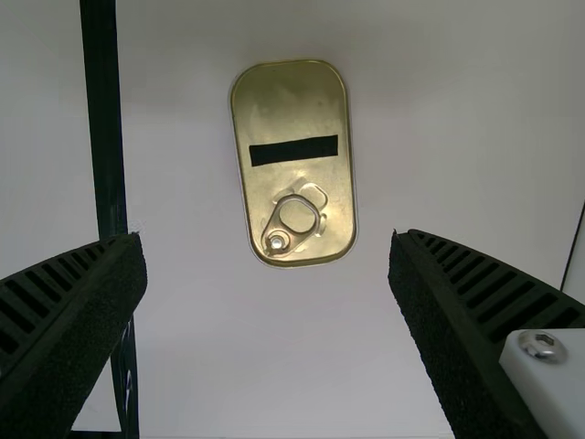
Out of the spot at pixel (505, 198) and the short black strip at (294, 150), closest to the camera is the short black strip at (294, 150).
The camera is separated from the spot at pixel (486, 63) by 0.212 meters.
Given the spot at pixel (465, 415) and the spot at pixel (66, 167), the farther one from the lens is the spot at pixel (66, 167).
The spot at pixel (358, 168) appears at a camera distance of 0.224 meters.
